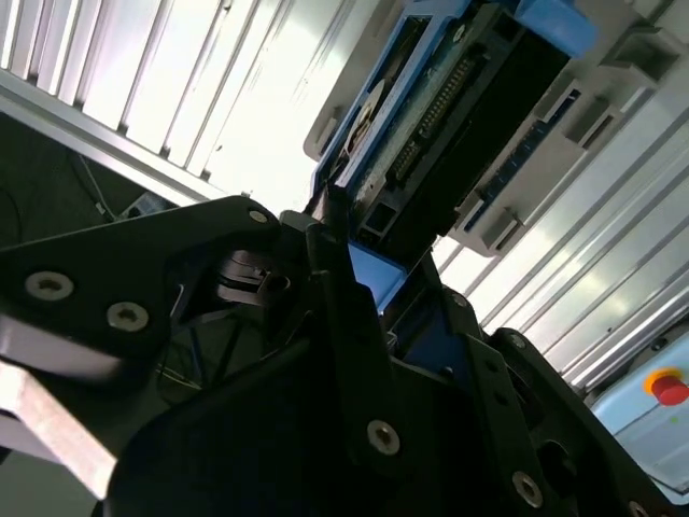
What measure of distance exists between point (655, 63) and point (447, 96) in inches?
11.15

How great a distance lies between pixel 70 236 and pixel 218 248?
2.8 centimetres

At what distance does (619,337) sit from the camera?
456mm

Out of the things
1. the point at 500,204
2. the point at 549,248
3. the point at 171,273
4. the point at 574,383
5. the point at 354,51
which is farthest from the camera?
the point at 574,383

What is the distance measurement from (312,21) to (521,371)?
31.2cm

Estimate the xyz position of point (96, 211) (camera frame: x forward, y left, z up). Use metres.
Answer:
(1.321, 0.766, 0.140)

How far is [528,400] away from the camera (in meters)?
0.105

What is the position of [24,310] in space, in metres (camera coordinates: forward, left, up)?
(0.060, 0.045, -0.008)

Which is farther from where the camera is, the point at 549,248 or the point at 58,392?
the point at 549,248

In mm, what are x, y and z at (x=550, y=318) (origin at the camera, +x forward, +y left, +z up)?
(449, -220, -65)

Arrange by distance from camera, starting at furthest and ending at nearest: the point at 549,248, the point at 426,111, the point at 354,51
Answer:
the point at 549,248, the point at 354,51, the point at 426,111

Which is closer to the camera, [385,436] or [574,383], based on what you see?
[385,436]

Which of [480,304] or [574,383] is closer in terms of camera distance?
[480,304]

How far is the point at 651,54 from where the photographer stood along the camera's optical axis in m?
0.300

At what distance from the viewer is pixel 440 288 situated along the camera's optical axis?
0.127 m

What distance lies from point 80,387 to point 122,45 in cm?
36.6

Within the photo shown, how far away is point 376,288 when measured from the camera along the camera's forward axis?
0.130 meters

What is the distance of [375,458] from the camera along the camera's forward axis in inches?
2.37

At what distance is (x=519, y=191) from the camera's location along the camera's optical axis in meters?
0.375

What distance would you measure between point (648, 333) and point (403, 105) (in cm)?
45.9

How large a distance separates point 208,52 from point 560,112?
0.922 ft

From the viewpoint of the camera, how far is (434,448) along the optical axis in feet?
0.244

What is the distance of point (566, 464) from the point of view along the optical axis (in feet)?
0.295
